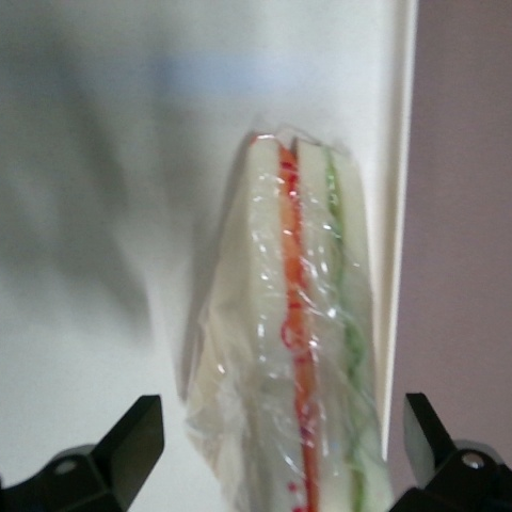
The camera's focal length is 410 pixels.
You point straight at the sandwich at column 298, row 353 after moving 0.00 m right and 0.02 m up.
